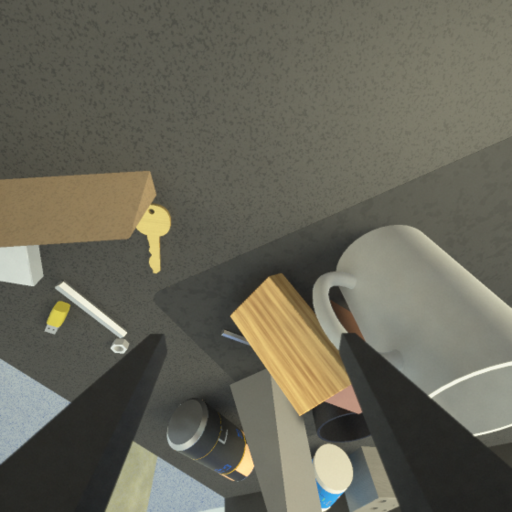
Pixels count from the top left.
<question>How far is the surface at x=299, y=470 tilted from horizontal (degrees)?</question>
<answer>90 degrees</answer>
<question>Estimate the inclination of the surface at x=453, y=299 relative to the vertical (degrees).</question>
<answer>0 degrees</answer>
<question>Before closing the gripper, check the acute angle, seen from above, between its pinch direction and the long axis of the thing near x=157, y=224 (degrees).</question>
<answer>80 degrees</answer>
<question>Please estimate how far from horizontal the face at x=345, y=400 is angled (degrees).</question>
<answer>0 degrees</answer>
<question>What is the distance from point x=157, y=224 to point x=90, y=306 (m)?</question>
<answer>0.099 m</answer>
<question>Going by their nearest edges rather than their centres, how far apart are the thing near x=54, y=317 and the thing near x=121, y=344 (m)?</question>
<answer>0.045 m</answer>
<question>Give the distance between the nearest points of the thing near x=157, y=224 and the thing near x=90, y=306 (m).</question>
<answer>0.062 m</answer>
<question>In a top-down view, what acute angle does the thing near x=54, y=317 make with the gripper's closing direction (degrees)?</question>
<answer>54 degrees</answer>
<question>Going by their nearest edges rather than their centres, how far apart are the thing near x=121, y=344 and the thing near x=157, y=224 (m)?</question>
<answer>0.090 m</answer>
